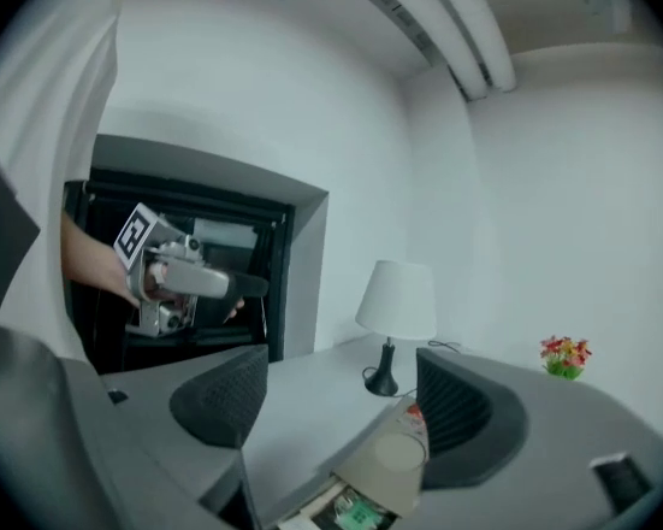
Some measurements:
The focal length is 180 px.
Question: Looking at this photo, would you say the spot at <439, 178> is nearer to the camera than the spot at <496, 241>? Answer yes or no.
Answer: no

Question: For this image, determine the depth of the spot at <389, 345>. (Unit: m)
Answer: about 0.446 m

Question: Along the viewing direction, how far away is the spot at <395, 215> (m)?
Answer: about 0.916 m

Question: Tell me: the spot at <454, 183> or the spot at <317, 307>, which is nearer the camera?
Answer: the spot at <317, 307>

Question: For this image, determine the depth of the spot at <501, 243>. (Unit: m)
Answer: about 0.713 m

